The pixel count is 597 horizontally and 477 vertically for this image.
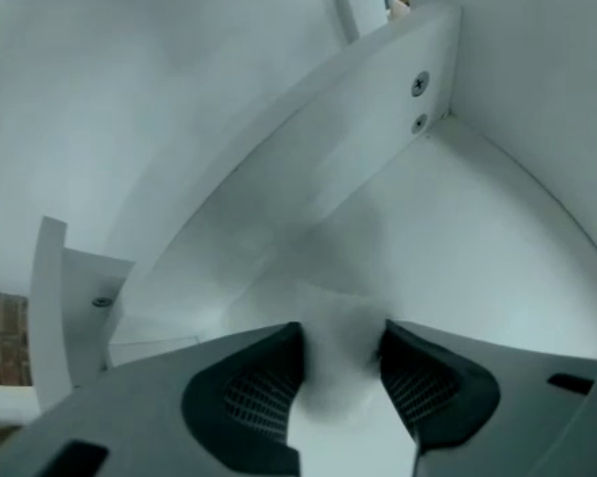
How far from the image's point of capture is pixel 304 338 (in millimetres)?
97

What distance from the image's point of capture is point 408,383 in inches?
2.66

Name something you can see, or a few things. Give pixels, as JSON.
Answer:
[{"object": "drawer", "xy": [343, 139]}]

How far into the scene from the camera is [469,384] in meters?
0.037

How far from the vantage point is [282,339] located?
0.081 m
